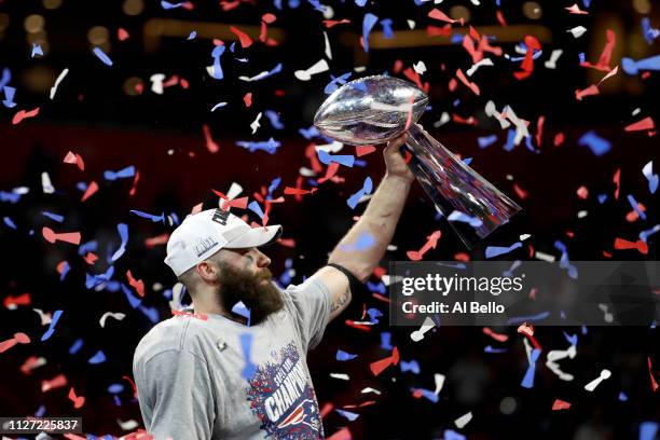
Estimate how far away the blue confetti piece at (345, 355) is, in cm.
762.5
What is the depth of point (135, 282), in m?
7.687
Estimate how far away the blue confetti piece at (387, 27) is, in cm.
819.5
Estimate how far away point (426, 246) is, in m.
7.684
